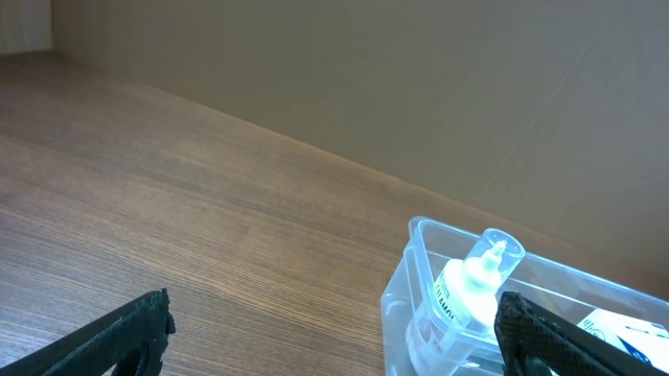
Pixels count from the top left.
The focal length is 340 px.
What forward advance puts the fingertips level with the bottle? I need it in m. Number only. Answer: 0.119
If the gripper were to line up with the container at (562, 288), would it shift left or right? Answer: right
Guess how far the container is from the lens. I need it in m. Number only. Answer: 0.333
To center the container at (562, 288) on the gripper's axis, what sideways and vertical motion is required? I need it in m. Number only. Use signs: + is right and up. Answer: (0.225, -0.163)
